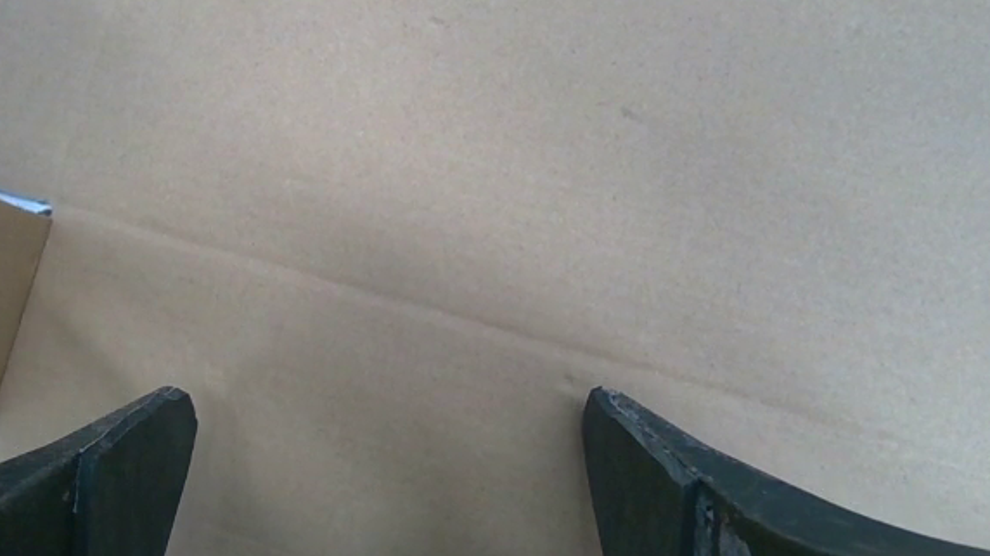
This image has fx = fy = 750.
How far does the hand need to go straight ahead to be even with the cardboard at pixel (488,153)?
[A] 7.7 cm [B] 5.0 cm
[B]
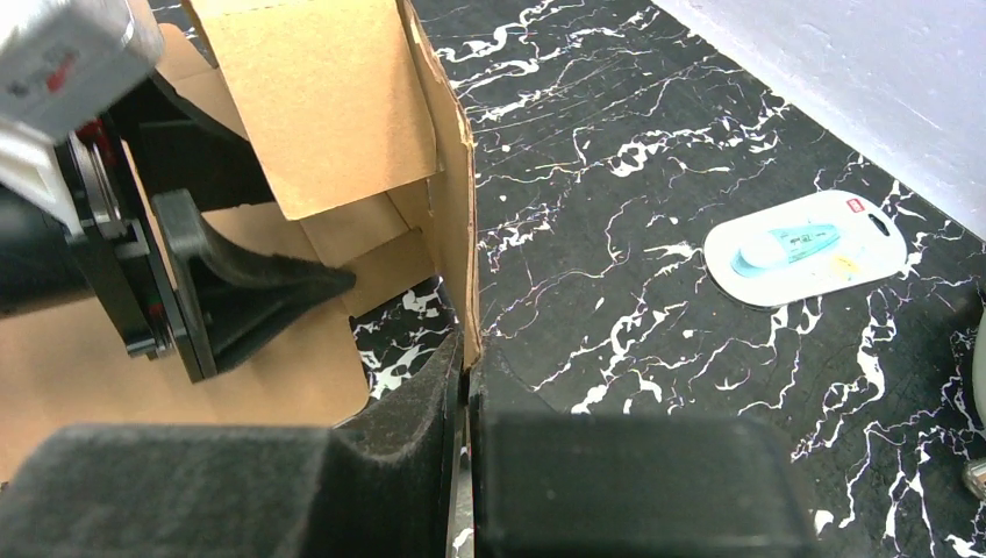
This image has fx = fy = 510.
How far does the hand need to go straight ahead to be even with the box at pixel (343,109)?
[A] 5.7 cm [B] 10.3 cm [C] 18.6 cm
[A]
